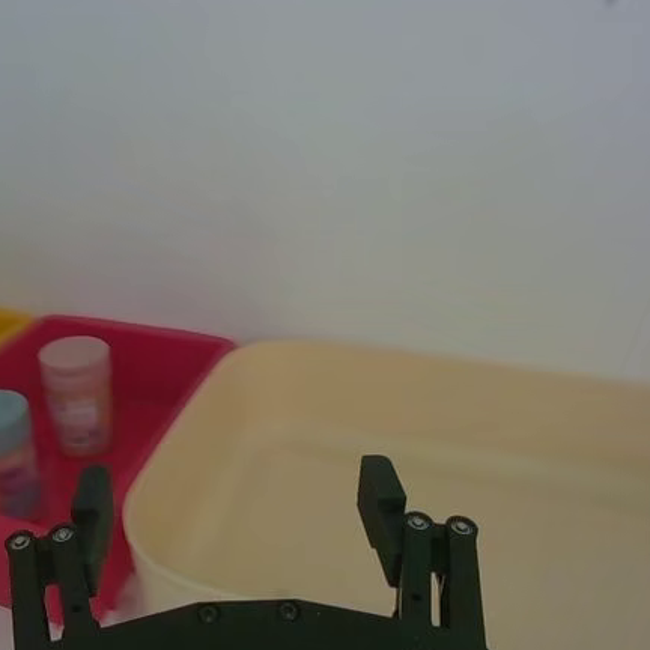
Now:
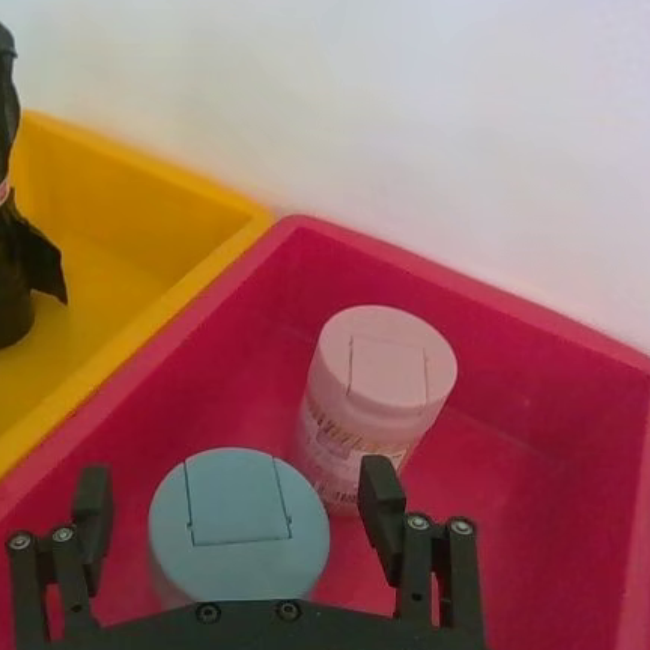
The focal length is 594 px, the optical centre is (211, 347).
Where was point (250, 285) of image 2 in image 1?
[18, 349]
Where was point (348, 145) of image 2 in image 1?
[64, 273]
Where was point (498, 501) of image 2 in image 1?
hidden
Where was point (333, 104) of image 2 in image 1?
[50, 255]
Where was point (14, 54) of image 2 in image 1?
out of view
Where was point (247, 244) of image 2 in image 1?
[16, 331]
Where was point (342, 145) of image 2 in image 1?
[61, 274]
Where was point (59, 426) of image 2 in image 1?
out of view
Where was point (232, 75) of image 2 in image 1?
out of view
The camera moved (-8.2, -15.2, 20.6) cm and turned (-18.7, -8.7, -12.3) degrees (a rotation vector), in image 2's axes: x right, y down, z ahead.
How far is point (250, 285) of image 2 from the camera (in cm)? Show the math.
Same point in image 1: (18, 349)
Lens distortion: small
With the camera's turn undone = (18, 349) rotated by (18.7, 8.7, 12.3) degrees = (130, 119)
Disparity in y = 119 - 285 = -166 px
Pixels from centre = 119 - 347 = -228 px
Depth = (focal length * move down - pixels from centre * move ahead) / disparity = (594 * (-15.2) - (-228) * 20.6) / (-166) = (-9028.8 - (-4696.8)) / (-166) = -4332 / (-166) = 26.1 cm
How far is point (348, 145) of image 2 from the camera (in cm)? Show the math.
Same point in image 1: (64, 273)
Lens distortion: small
With the camera's turn undone = (64, 273) rotated by (18.7, 8.7, 12.3) degrees = (189, 42)
Disparity in x = 189 - 348 = -159 px
Pixels from centre = 189 - 211 = -22 px
Depth = (focal length * move right - pixels from centre * move ahead) / disparity = (594 * (-8.2) - (-22) * 20.6) / (-159) = (-4870.8 - (-453.2)) / (-159) = -4417.6 / (-159) = 27.8 cm
